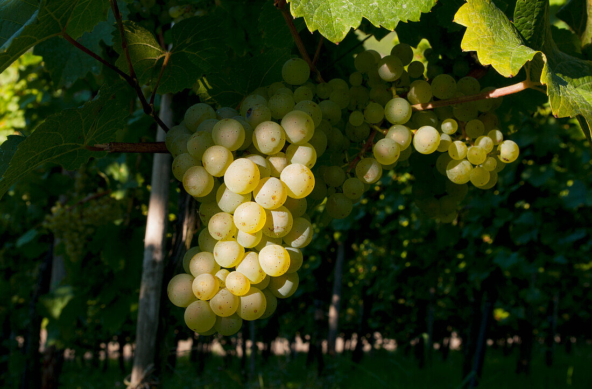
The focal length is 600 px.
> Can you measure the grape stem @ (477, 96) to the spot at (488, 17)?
0.042 metres.
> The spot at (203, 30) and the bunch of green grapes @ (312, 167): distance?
0.103 metres.
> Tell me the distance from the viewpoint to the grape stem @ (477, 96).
0.276 metres.
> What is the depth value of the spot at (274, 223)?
0.250 metres.
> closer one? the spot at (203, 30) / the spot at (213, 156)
The spot at (213, 156).
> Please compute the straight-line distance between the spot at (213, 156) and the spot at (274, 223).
0.037 metres.
